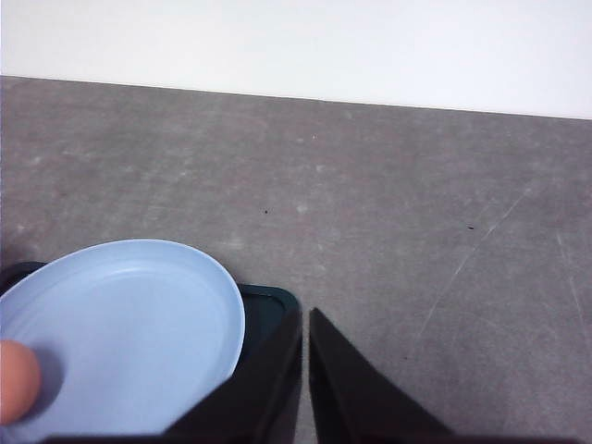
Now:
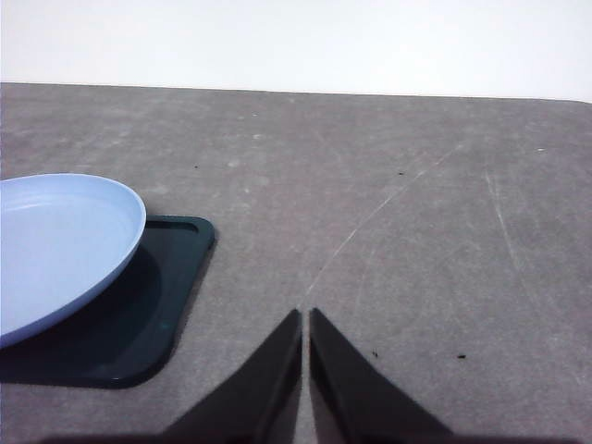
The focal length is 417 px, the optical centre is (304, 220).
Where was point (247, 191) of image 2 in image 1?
[320, 247]
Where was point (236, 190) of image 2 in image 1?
[310, 245]
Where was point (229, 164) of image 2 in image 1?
[298, 208]
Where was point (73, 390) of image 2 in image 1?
out of view
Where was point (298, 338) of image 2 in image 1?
on the gripper
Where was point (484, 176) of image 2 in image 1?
[555, 234]
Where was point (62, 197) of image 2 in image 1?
[151, 263]
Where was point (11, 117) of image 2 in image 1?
[70, 132]
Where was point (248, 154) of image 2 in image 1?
[314, 195]
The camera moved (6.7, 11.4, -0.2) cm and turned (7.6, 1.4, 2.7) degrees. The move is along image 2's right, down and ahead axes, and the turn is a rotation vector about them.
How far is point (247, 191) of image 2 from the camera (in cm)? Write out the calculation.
Same point in image 1: (320, 247)
Lens distortion: small
Corrected for the turn = (320, 247) rotated by (-7.6, -1.4, -2.7) degrees = (313, 303)
Disparity in y = 303 − 191 = 112 px
Pixels from centre = 303 − 220 = 83 px
Depth = (focal length × move down − pixels from centre × move ahead) / disparity = (417 × 11.4 − 83 × (-0.2)) / 112 = (4753.8 − (-16.6)) / 112 = 4770.4 / 112 = 42.6 cm
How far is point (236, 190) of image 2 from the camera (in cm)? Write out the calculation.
Same point in image 1: (310, 245)
Lens distortion: small
Corrected for the turn = (310, 245) rotated by (-7.6, -1.4, -2.7) degrees = (302, 301)
Disparity in y = 301 − 190 = 111 px
Pixels from centre = 301 − 220 = 81 px
Depth = (focal length × move down − pixels from centre × move ahead) / disparity = (417 × 11.4 − 81 × (-0.2)) / 111 = (4753.8 − (-16.2)) / 111 = 4770 / 111 = 43.0 cm
